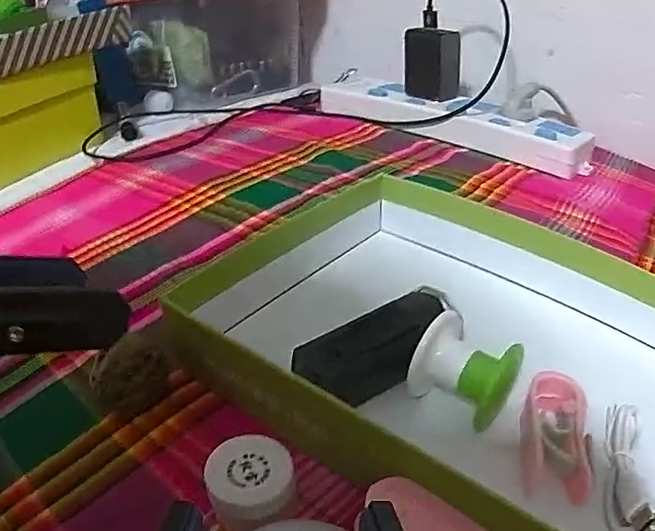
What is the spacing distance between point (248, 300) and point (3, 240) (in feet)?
0.701

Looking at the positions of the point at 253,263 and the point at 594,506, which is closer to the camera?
the point at 594,506

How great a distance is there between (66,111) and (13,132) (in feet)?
0.184

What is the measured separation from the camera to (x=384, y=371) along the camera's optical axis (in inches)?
7.38

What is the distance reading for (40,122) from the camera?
0.435m

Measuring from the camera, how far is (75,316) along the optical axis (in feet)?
0.458

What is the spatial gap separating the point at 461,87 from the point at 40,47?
0.417m

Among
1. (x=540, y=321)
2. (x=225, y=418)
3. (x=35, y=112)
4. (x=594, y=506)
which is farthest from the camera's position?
(x=35, y=112)

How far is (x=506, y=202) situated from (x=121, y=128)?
1.212 feet

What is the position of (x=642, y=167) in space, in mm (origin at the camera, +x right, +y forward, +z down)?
(293, 447, -105)

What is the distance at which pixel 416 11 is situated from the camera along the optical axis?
1.829ft

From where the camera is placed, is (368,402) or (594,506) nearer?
(594,506)

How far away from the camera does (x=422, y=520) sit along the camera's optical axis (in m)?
0.130

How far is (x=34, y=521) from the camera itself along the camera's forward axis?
149 millimetres

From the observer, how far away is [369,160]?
0.419 metres

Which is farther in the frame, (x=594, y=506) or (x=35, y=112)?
(x=35, y=112)

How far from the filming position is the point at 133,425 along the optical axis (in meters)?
0.187

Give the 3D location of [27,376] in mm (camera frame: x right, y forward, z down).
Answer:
(-133, 213, 45)

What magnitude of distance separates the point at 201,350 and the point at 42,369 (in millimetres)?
86

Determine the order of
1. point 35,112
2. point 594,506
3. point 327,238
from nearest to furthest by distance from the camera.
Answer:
point 594,506 < point 327,238 < point 35,112

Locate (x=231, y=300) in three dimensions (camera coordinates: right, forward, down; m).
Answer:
(-0.040, 0.227, 0.014)

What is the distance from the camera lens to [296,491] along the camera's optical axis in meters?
0.152

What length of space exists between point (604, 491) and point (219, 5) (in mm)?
547
